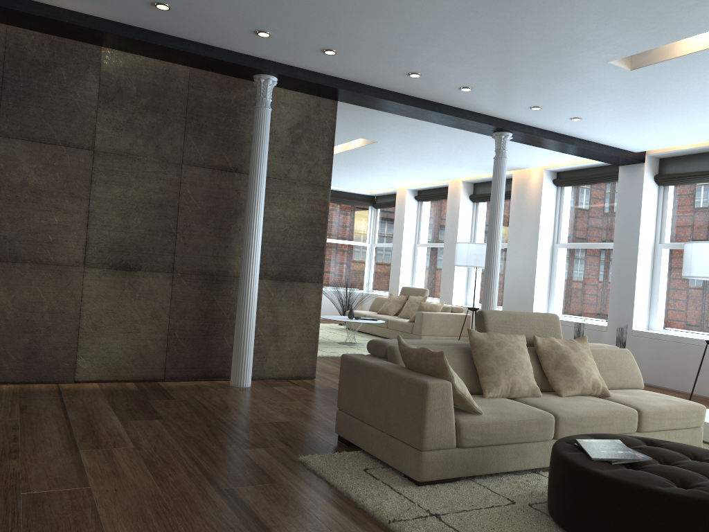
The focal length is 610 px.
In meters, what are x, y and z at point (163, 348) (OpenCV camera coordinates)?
(-1.75, 0.76, 5.61)

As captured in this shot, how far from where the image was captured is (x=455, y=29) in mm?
4555

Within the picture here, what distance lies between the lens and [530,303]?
976cm

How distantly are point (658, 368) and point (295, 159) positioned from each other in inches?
207

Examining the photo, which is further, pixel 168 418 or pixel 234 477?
pixel 168 418

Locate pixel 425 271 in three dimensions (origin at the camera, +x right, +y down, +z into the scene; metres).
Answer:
(1.49, 0.12, 12.87)

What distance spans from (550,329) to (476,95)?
263 cm

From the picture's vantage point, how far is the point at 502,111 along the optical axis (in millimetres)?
6641

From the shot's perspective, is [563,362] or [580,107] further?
[580,107]

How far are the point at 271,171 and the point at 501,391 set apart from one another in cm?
322

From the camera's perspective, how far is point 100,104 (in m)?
5.29

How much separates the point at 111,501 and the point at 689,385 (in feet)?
22.6

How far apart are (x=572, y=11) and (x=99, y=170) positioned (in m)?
3.95

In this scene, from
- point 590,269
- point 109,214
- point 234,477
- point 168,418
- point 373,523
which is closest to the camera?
point 373,523

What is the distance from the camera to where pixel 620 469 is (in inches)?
110

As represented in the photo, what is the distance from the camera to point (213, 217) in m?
5.80

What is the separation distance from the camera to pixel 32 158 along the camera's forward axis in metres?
5.06

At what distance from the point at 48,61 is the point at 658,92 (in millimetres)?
5337

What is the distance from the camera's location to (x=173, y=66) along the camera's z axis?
558cm

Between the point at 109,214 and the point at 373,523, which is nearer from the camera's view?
the point at 373,523

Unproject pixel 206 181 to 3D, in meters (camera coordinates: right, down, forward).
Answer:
(-1.39, -0.79, 5.76)

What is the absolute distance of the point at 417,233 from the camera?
1323 cm

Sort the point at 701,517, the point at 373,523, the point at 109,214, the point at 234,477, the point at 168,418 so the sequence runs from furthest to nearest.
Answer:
the point at 109,214 → the point at 168,418 → the point at 234,477 → the point at 373,523 → the point at 701,517
